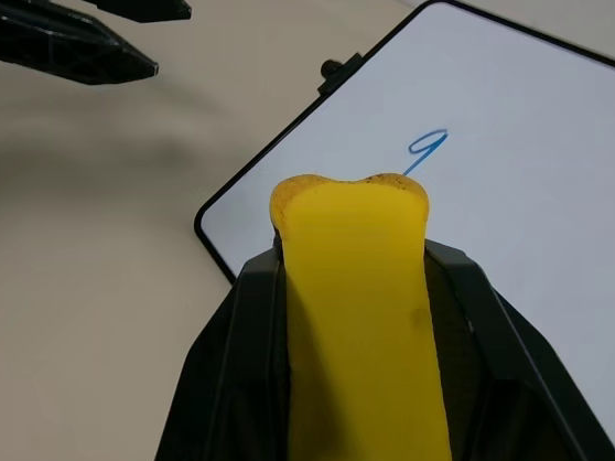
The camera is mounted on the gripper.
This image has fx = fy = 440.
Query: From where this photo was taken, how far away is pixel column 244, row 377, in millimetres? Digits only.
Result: 61
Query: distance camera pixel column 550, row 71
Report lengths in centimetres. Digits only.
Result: 21.5
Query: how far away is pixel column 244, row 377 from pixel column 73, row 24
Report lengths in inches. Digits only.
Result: 5.9
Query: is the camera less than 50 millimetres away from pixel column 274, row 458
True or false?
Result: False.
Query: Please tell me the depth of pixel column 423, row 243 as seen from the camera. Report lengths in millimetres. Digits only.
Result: 96
